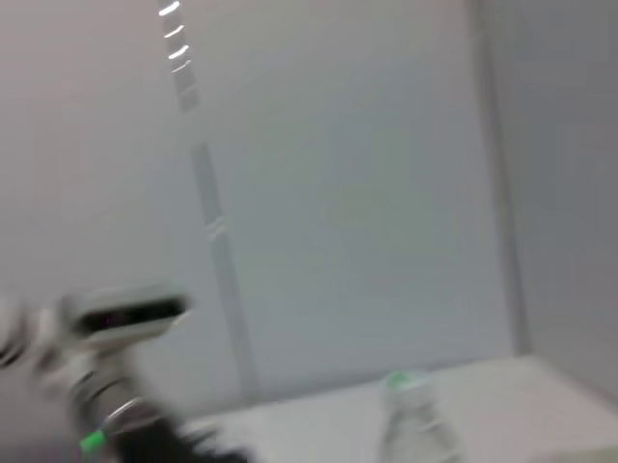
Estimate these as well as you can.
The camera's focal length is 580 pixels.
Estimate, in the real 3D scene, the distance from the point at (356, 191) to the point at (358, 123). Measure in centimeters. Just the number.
9.1
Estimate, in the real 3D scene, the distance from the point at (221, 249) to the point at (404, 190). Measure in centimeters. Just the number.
26.5
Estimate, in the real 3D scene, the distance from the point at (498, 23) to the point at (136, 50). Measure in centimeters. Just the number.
46.5
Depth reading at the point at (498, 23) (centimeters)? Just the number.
76.9
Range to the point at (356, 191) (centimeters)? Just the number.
80.5
